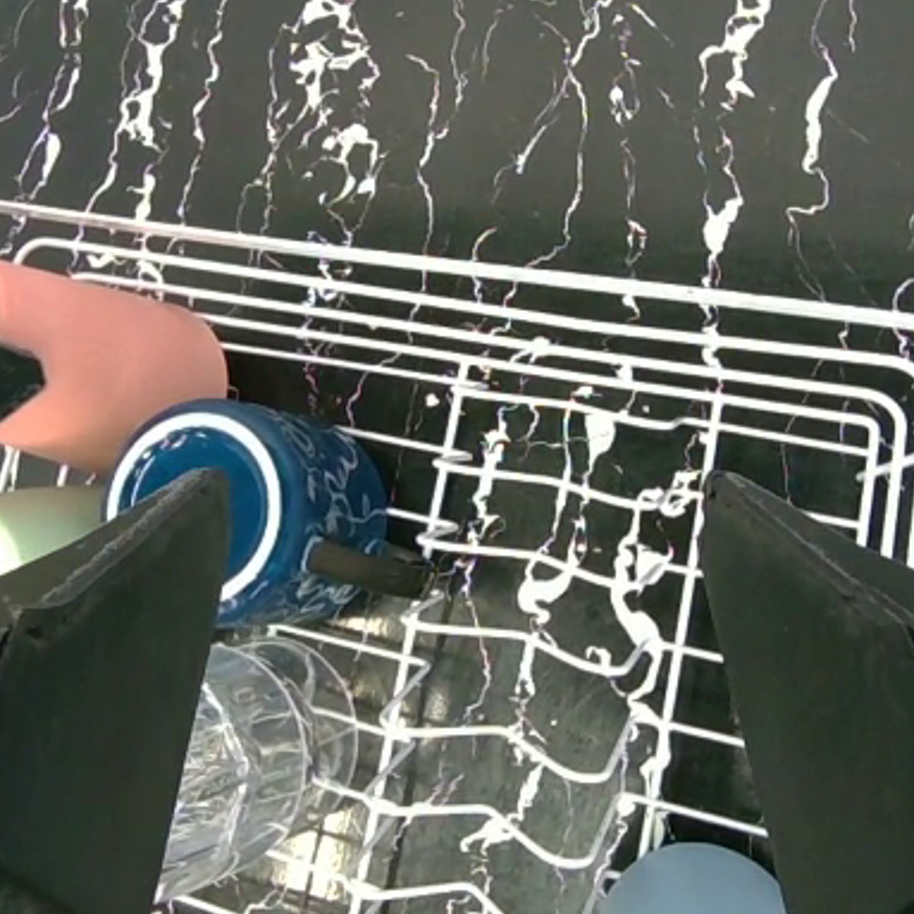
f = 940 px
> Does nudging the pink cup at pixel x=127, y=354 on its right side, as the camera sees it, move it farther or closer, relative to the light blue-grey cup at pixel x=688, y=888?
Farther.
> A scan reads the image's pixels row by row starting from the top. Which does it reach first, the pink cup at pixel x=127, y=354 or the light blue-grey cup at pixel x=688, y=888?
The pink cup.
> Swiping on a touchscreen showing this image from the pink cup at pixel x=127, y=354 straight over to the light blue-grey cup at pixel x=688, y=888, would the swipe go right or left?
Right.
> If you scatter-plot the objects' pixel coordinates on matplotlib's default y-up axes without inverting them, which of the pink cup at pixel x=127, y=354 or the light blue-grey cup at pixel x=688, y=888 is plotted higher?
The light blue-grey cup.
